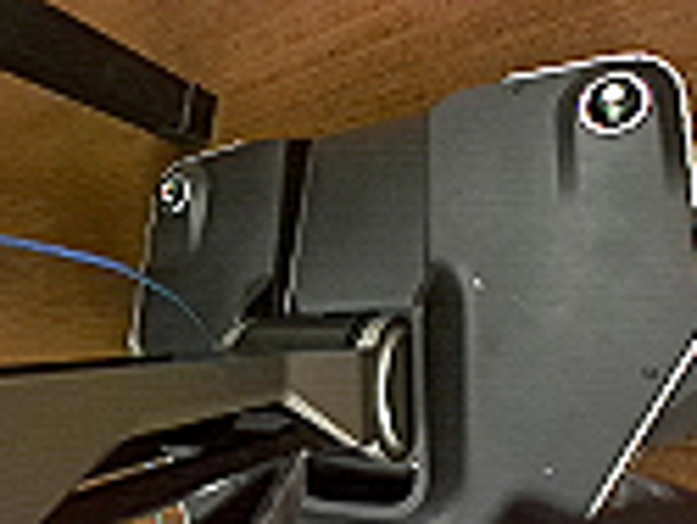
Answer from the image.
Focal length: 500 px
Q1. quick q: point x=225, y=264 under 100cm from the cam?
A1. yes

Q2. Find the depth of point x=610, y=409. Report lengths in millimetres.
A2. Looks like 383mm.

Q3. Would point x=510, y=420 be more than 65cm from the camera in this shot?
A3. no

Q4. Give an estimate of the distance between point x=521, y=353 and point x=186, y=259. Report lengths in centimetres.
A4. I'd say 44.2cm.

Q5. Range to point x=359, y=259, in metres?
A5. Depth: 0.570m.

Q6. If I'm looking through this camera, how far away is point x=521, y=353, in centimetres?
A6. About 42.3cm from the camera.

